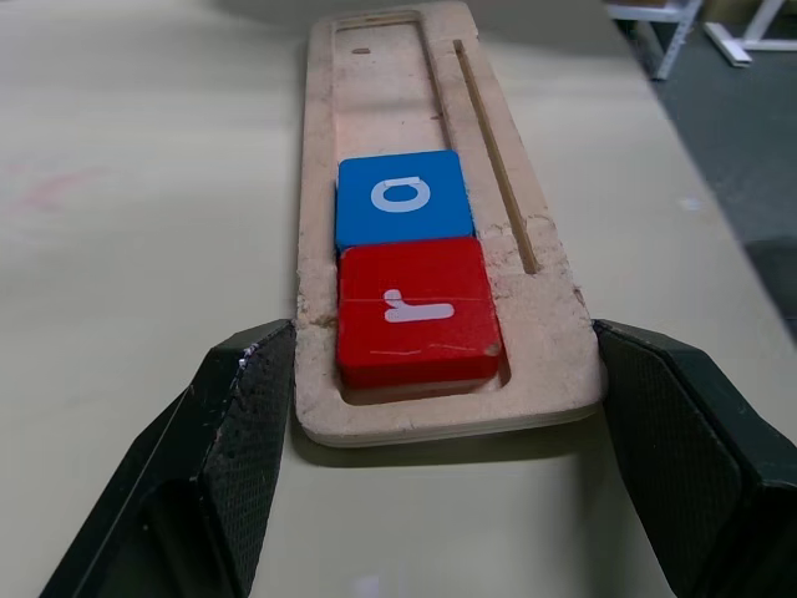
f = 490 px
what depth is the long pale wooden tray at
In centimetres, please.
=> 16 centimetres, roughly.
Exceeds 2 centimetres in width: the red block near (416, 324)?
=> Yes.
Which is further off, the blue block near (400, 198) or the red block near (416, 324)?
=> The blue block lies farther out.
